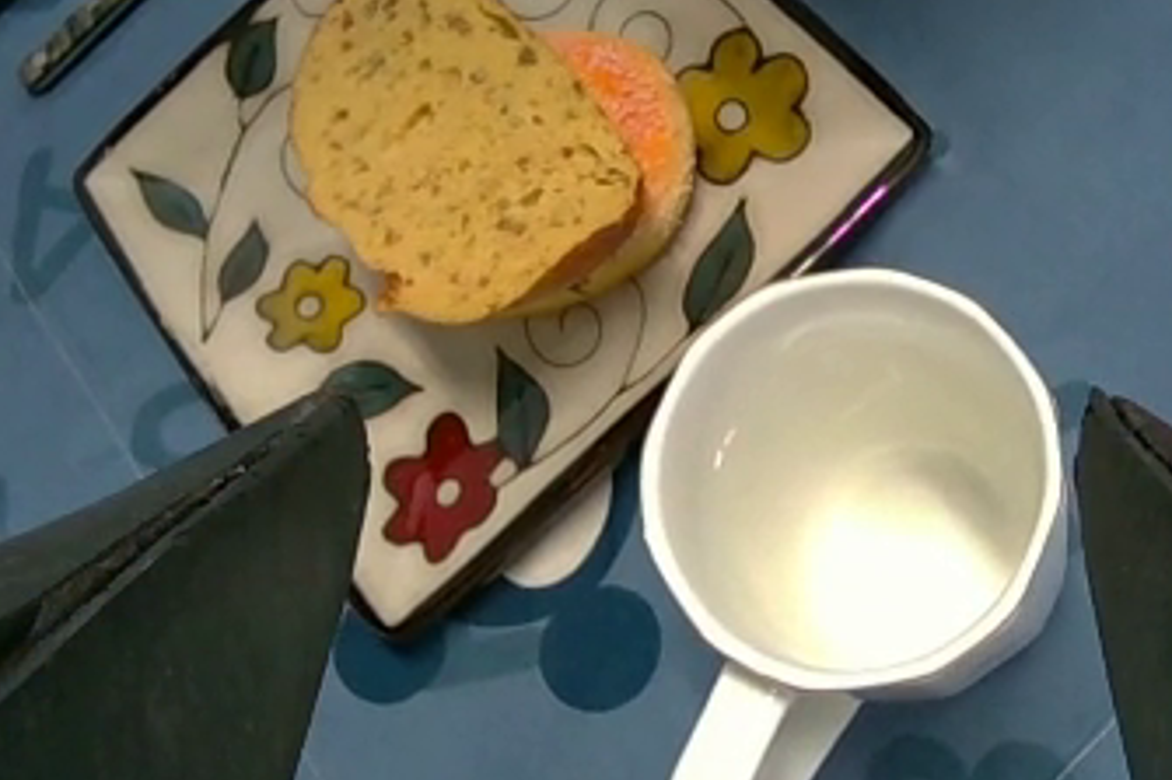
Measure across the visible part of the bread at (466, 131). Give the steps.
Actual size ≈ 7.6 cm
Edge pixels: (335, 221), (566, 64)
Size in the image = √((566 - 335)² + (221 - 64)²) = 279 px
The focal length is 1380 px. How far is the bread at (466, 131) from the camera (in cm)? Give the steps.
Distance = focal length × actual size / size in the image = 1380 × 7.6 / 279 = 37.6 cm
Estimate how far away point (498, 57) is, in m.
0.372
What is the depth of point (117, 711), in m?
0.090
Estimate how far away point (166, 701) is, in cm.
9.7
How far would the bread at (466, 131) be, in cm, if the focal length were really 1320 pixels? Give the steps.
Distance = focal length × actual size / size in the image = 1320 × 7.6 / 279 = 36.0 cm
